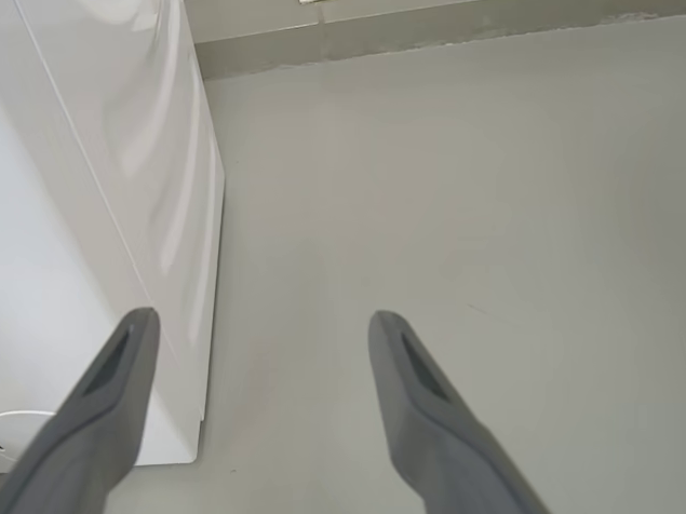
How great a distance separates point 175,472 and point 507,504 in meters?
0.431

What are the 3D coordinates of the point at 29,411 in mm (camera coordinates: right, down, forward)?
(-217, 110, 347)

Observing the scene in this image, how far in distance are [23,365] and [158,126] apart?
203 mm

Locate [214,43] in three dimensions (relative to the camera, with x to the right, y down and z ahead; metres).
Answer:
(-0.219, -0.370, 0.891)

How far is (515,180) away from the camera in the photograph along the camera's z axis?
2.253ft

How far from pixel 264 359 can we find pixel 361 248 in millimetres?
176

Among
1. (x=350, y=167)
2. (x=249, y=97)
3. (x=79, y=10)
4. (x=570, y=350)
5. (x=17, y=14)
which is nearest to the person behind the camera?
(x=17, y=14)

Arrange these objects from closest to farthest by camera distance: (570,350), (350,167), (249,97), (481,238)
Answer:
(570,350), (481,238), (350,167), (249,97)

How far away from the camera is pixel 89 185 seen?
26.5 cm

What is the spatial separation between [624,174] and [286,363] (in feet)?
1.500

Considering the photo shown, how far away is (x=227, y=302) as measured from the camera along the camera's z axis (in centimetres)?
57.2

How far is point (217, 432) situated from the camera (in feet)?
1.529

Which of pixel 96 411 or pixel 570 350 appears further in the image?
pixel 570 350

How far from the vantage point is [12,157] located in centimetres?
20.3

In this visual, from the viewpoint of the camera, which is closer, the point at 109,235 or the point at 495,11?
the point at 109,235

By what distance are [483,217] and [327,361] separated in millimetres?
258

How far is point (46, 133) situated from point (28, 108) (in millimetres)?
16

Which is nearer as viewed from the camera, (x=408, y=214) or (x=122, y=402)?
(x=122, y=402)

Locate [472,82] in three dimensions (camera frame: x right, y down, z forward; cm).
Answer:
(19.7, -27.0, 86.4)

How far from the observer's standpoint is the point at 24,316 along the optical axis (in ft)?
0.904

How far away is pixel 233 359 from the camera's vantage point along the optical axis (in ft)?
1.705

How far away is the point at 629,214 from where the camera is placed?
2.072ft

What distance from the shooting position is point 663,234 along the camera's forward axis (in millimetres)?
607
